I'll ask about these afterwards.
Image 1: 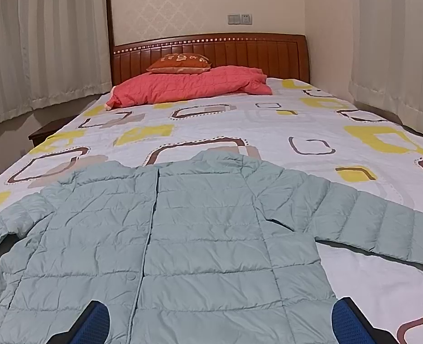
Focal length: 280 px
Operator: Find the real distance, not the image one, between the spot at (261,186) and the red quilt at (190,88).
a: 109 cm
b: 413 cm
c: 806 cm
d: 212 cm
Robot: a
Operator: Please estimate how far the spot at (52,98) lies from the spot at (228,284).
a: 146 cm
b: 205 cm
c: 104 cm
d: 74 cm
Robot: b
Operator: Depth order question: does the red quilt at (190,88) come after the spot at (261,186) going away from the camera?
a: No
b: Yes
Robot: b
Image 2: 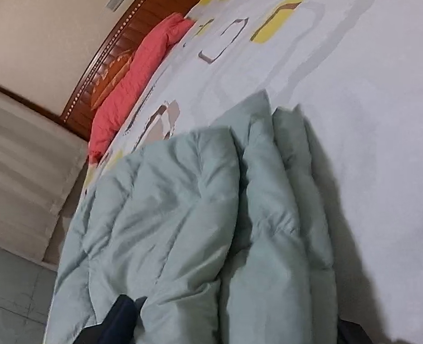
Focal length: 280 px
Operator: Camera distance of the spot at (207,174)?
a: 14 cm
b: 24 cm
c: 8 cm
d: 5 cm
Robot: a
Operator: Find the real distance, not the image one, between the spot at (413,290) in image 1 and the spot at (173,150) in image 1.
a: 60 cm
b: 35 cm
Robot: a
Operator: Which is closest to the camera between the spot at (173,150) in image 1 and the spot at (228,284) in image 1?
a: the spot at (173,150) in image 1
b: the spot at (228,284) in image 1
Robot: b
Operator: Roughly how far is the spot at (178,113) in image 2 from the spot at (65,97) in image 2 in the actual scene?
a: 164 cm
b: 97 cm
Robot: a
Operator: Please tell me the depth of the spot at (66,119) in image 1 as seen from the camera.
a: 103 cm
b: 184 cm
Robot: b
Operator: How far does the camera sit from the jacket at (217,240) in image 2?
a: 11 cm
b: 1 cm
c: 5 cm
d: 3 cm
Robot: a
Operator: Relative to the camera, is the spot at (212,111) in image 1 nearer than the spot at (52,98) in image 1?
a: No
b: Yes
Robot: b
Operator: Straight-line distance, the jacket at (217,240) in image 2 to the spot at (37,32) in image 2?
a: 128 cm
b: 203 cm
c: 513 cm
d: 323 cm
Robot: b
